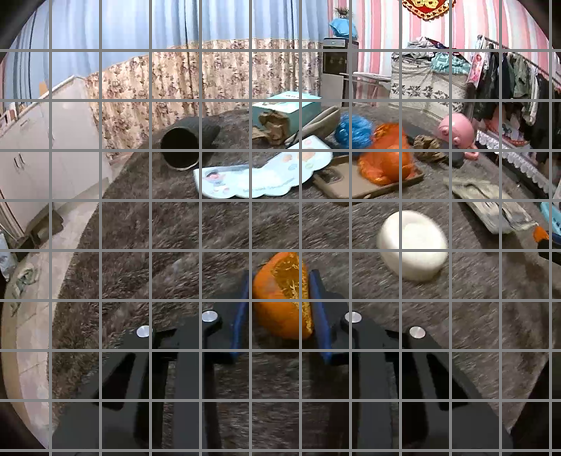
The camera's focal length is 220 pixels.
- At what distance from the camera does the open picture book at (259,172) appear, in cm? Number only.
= 23.0
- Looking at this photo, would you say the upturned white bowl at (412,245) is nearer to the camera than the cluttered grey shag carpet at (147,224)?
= Yes
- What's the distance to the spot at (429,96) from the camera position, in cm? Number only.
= 136.6
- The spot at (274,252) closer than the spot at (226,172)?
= Yes
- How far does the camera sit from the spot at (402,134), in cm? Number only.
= 23.7
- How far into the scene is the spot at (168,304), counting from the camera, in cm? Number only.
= 11.7
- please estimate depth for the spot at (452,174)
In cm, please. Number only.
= 24.2
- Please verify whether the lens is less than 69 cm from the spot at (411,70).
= No
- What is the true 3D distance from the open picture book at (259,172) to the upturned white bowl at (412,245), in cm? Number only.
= 16.7
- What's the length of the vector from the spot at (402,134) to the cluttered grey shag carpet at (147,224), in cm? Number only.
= 31.3
